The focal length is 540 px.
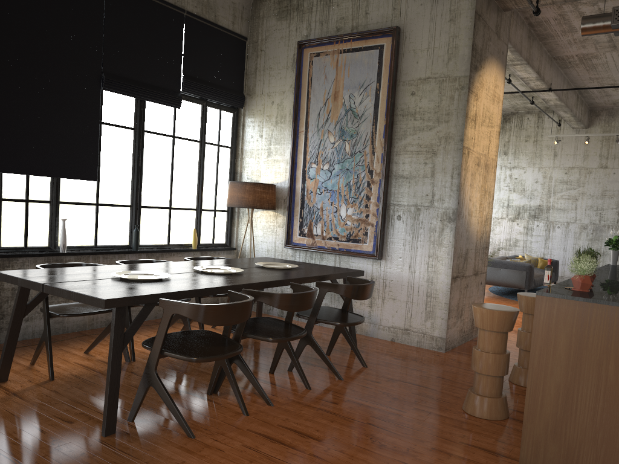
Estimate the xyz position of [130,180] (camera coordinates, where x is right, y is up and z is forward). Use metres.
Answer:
(-2.42, 0.93, 7.23)

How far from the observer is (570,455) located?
3.67 m

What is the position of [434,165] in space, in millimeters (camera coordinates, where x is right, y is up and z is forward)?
(1615, 1088, 6931)

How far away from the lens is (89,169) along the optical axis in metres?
6.64

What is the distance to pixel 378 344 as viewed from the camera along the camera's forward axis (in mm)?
7100

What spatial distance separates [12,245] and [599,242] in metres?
15.3

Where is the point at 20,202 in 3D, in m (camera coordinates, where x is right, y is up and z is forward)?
(-3.28, 0.53, 6.07)

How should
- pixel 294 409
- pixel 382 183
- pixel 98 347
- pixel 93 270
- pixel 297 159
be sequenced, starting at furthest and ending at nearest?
1. pixel 297 159
2. pixel 382 183
3. pixel 98 347
4. pixel 93 270
5. pixel 294 409

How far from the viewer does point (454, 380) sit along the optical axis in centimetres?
574

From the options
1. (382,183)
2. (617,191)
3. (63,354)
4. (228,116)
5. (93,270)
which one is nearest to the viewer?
(93,270)

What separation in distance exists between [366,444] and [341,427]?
34 centimetres

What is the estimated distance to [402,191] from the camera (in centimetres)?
719

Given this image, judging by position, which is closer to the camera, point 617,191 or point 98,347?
point 98,347

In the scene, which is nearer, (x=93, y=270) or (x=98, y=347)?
(x=93, y=270)

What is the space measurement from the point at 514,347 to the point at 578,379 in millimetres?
4003

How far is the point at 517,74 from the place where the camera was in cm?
1063

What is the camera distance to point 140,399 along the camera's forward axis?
4077 millimetres

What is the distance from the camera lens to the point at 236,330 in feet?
15.6

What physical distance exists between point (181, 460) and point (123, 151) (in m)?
4.73

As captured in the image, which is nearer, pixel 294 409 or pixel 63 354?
pixel 294 409

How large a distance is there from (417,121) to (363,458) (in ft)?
15.3

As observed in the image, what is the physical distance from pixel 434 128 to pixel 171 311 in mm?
4455

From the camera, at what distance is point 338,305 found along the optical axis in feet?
25.7
